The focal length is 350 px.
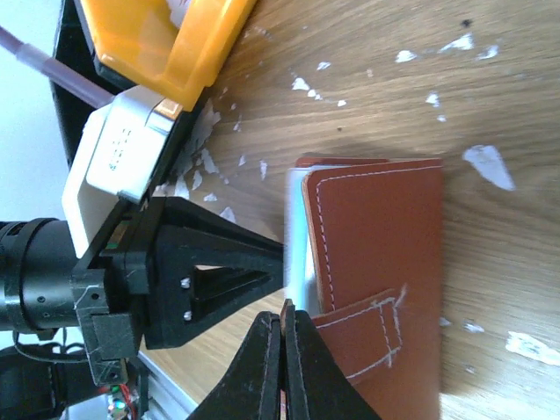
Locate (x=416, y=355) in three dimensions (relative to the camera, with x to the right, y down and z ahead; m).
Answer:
(0.046, 0.049, 0.114)

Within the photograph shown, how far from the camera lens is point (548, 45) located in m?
0.119

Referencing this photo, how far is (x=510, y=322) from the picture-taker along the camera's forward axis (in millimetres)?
130

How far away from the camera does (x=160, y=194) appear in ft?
1.157

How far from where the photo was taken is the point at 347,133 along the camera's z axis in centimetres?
18.2

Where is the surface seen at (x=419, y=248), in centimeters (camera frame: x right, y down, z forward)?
(4.8, 1.3, 11.8)

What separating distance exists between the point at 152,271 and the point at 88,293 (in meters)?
0.027

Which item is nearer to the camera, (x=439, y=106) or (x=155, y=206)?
(x=439, y=106)

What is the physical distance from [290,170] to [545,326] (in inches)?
5.69

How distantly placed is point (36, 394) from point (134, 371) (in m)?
0.098

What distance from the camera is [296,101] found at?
0.208m

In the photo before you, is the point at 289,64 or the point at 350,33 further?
the point at 289,64

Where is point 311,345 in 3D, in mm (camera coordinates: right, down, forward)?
(6, 28, 70)

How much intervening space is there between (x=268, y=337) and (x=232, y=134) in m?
0.204

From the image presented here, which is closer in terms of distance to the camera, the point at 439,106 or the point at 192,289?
the point at 439,106

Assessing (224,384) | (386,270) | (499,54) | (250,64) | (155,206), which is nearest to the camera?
(224,384)

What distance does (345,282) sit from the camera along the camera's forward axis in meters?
0.092

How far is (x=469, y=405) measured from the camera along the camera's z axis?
5.55 inches

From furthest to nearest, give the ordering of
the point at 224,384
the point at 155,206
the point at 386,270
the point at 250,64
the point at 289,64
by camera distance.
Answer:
the point at 250,64
the point at 289,64
the point at 155,206
the point at 386,270
the point at 224,384

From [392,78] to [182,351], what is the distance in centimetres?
29.8

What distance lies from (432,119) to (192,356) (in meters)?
0.283

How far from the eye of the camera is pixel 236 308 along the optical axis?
193 millimetres

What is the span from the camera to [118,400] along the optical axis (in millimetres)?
413
